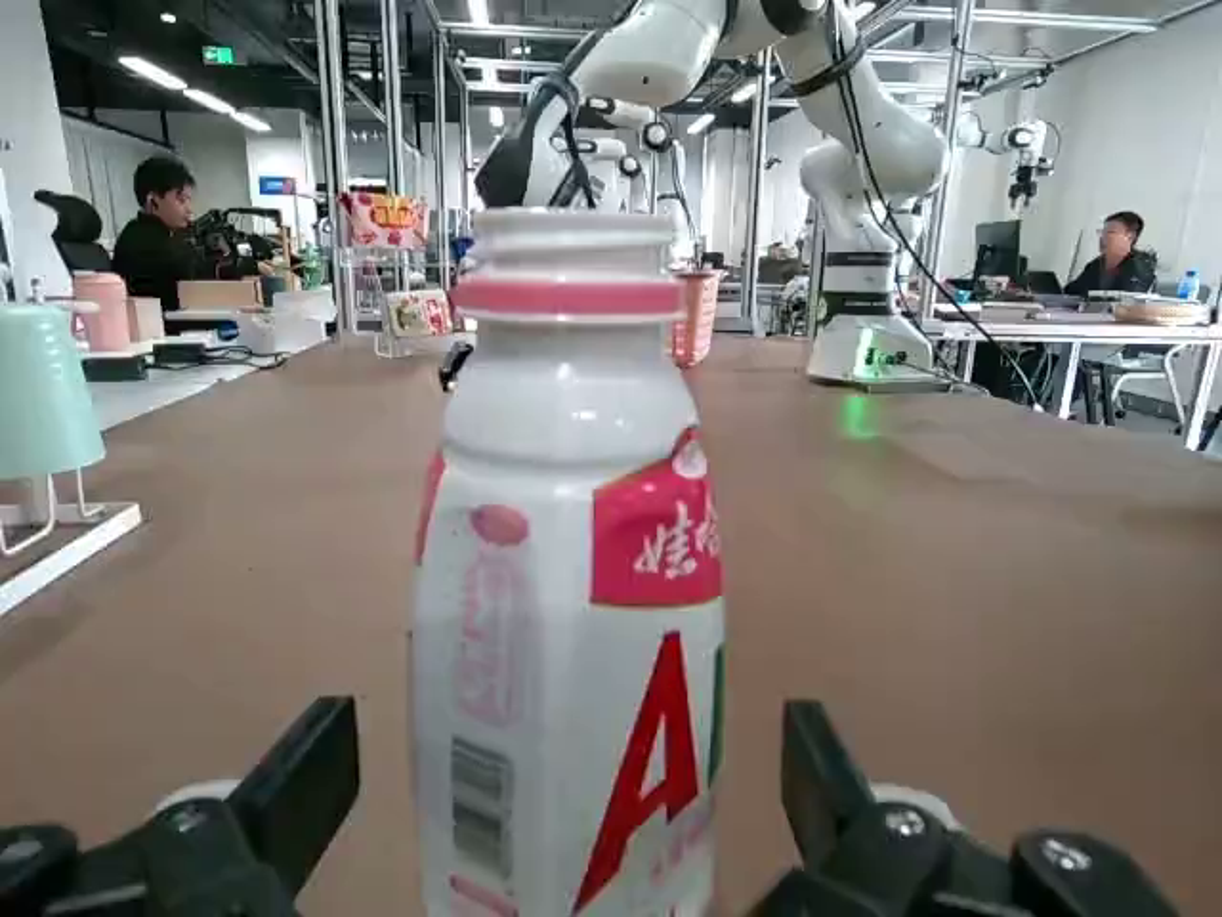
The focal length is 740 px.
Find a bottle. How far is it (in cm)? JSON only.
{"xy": [566, 625], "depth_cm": 12.0}
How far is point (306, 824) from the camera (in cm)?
12.4
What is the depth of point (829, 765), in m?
0.122
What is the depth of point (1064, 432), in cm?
88.1
